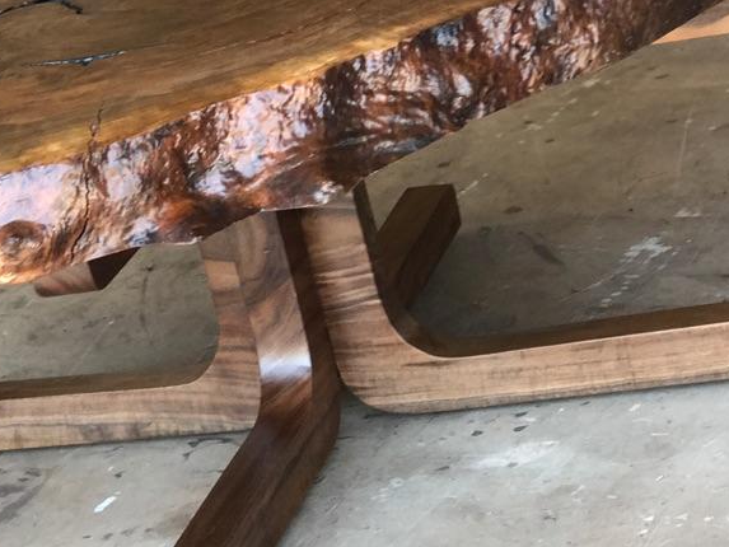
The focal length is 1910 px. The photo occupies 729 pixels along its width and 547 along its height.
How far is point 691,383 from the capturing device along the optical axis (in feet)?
5.65

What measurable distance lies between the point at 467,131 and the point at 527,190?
0.78 ft

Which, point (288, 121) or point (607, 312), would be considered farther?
point (607, 312)

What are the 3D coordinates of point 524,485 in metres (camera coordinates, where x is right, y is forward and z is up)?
(0.13, 1.62, -0.18)

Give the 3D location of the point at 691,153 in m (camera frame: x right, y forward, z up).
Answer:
(0.38, 2.23, 0.14)

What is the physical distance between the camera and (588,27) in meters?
1.35

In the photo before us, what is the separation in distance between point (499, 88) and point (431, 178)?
0.98 metres

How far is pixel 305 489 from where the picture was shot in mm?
1673

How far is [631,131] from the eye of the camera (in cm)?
233

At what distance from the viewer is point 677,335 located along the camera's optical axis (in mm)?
1679

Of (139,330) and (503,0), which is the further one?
(139,330)

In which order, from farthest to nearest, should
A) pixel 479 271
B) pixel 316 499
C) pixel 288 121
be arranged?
pixel 479 271
pixel 316 499
pixel 288 121

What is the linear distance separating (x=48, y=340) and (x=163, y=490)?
0.40 m

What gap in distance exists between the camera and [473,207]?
2.22m

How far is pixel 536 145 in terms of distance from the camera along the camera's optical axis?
2.36m

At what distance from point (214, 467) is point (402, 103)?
57cm

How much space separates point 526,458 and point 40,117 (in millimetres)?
577

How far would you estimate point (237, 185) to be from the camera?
1.27 metres

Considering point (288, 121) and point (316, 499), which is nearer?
point (288, 121)

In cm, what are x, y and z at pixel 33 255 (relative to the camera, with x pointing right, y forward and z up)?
(-21, 122, 1)

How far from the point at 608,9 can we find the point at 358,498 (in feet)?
1.70

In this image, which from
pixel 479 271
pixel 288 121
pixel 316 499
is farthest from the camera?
pixel 479 271

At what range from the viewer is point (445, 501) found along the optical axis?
1624 mm
